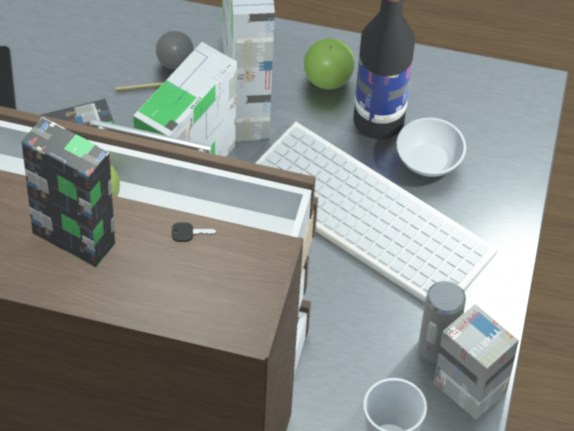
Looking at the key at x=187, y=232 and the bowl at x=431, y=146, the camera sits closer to the key.
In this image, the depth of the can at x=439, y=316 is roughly 277 cm.
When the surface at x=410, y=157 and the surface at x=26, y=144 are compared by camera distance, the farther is the surface at x=410, y=157.
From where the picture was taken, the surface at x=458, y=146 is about 305 cm away.
